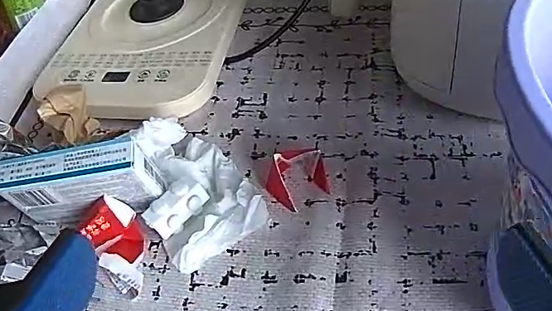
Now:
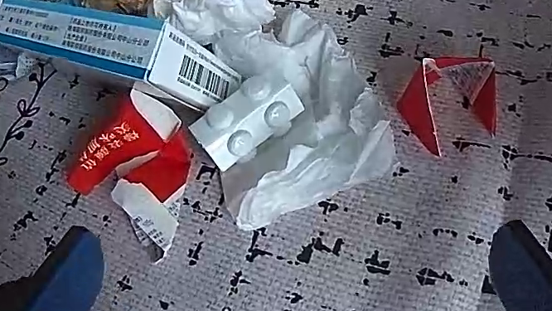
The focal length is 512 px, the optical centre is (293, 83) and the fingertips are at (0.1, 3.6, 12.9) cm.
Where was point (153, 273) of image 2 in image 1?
[132, 309]
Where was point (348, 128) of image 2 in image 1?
[237, 203]
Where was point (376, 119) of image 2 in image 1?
[253, 195]
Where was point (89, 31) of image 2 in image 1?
[80, 159]
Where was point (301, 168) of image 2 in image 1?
[213, 228]
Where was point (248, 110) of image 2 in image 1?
[176, 201]
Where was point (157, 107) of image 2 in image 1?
[119, 205]
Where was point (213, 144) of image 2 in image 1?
[157, 223]
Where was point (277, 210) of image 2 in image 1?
[203, 257]
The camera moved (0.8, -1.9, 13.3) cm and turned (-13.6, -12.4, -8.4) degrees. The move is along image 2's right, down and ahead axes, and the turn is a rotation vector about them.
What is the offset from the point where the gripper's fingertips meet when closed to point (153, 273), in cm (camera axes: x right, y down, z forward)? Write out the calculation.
Match in image 1: (132, 309)
Lens distortion: too large to triangulate
Estimated depth ≈ 18.7 cm
Right of the camera ≈ -5.5 cm
Down from the camera ≈ 7.5 cm
From the fingertips = (right, down, depth) - fingertips = (-5.5, 7.5, 18.7) - (0.1, 3.6, 12.9) = (-5.6, 3.9, 5.8) cm
Between the fingers? no
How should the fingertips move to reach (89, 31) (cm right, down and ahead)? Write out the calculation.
Match in image 1: (80, 159)
Lens distortion: too large to triangulate
Estimated depth ≈ 17.9 cm
Right of the camera ≈ -7.6 cm
Down from the camera ≈ -1.9 cm
From the fingertips = (right, down, depth) - fingertips = (-7.6, -1.9, 17.9) - (0.1, 3.6, 12.9) = (-7.7, -5.5, 5.0) cm
Between the fingers? no
